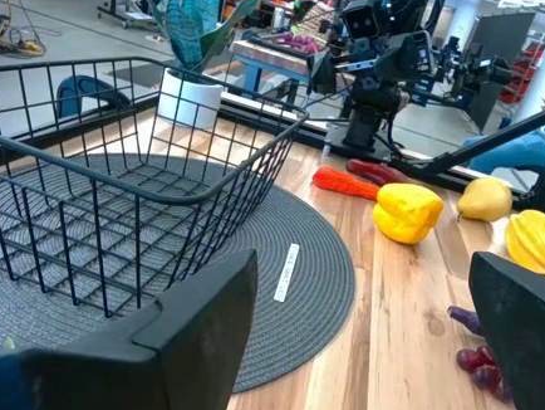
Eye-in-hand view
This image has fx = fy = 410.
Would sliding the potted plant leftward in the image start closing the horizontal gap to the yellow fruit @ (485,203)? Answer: no
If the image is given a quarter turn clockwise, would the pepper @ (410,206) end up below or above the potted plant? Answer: below
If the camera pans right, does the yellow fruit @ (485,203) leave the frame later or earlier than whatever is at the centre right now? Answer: later
